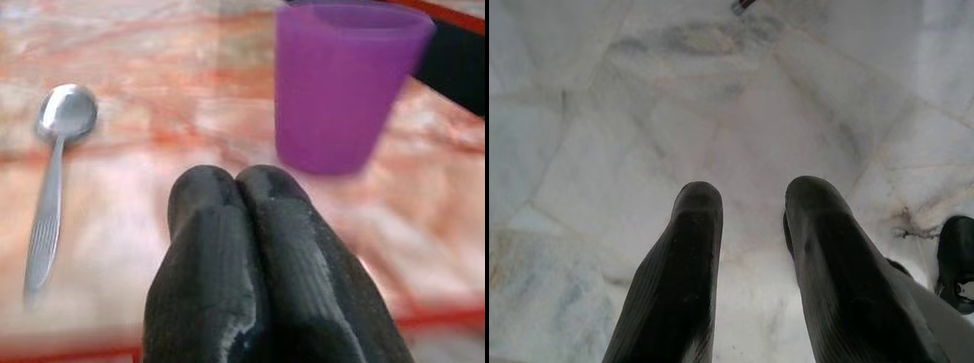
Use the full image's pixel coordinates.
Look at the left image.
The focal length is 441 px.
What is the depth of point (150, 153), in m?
0.262
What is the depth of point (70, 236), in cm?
19.8
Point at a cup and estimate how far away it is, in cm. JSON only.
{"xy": [340, 80], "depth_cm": 20.3}
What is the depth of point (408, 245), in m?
0.191
